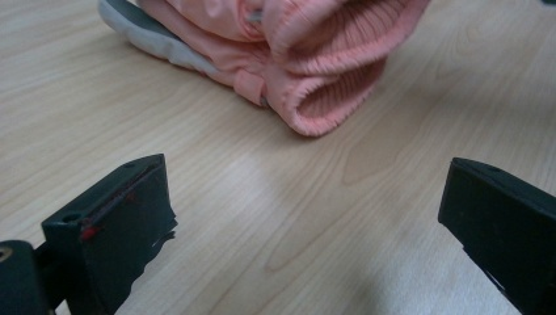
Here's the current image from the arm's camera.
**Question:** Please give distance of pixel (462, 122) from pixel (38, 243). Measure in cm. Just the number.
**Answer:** 23.4

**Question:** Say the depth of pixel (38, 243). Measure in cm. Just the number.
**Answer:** 12.0

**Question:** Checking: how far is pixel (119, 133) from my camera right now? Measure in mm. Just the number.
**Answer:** 168

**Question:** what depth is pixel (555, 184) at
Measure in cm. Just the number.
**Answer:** 14.9

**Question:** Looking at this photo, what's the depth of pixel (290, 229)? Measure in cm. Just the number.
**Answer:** 13.0

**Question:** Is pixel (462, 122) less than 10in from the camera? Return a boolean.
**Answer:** True

